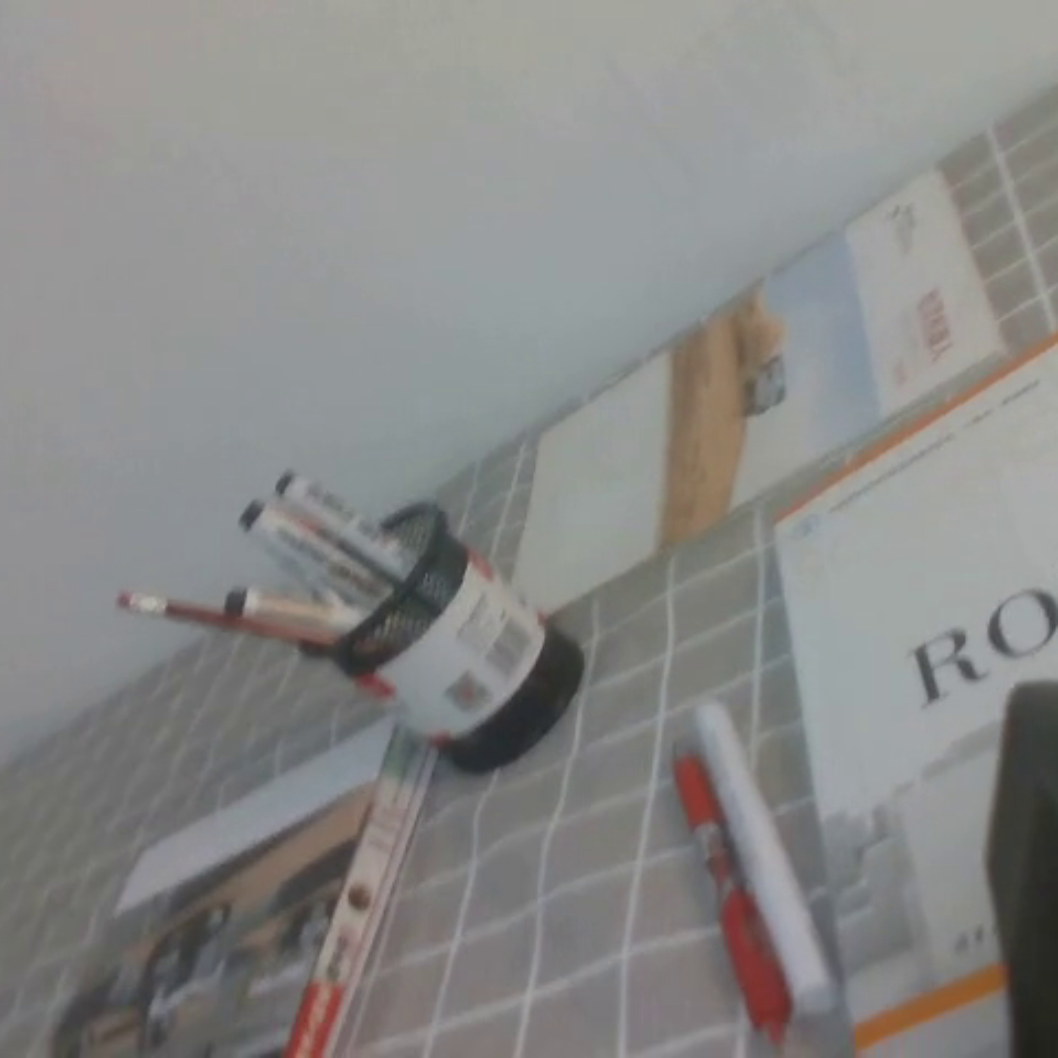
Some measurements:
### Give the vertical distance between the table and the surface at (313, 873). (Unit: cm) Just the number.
1.6

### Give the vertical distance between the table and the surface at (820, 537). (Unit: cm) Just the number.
1.6

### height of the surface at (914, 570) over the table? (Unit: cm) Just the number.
1.7

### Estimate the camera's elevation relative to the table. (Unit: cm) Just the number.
28.9

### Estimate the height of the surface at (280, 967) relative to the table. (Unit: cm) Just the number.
1.8

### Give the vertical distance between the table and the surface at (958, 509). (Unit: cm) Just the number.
1.7

